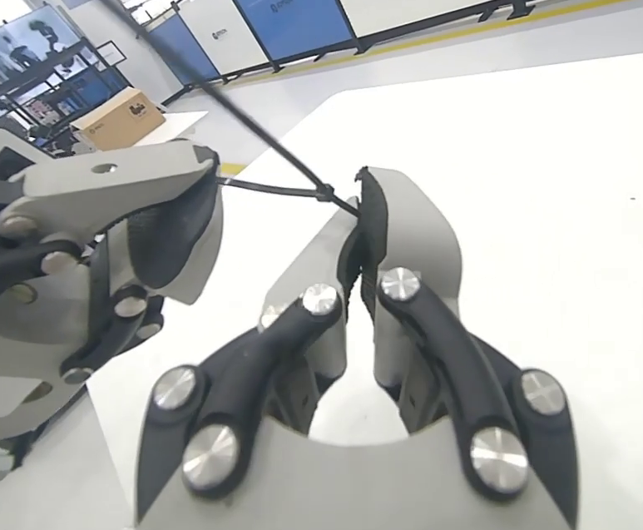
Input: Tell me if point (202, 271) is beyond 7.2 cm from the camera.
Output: yes
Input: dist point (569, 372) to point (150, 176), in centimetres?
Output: roughly 22.8 cm
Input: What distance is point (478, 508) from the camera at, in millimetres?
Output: roughly 56 mm
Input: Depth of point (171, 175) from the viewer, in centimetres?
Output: roughly 11.8 cm
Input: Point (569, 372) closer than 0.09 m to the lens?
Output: no
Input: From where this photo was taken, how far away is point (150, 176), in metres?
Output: roughly 0.117 m
